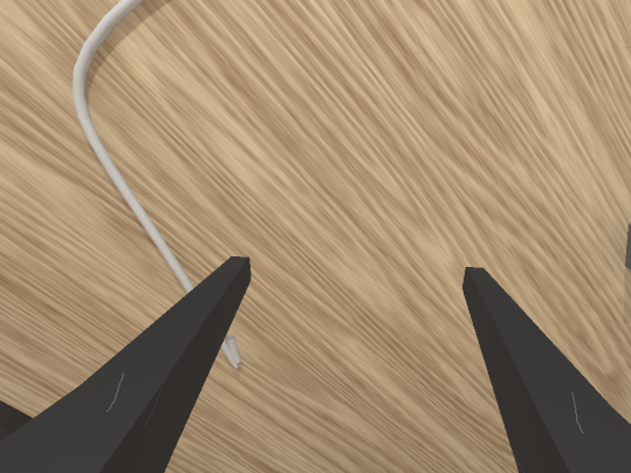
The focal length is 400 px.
depth difference (the spot at [351, 434] farther than the spot at [547, 255]) = 3 inches
the spot at [466, 211] observed depth = 9 inches
sensor-to-spot at [407, 249] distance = 10 inches
line length the spot at [359, 131] to the spot at [466, 211] = 3 inches
the spot at [178, 104] depth (from camera) = 9 inches
camera depth of the spot at [359, 131] = 9 inches
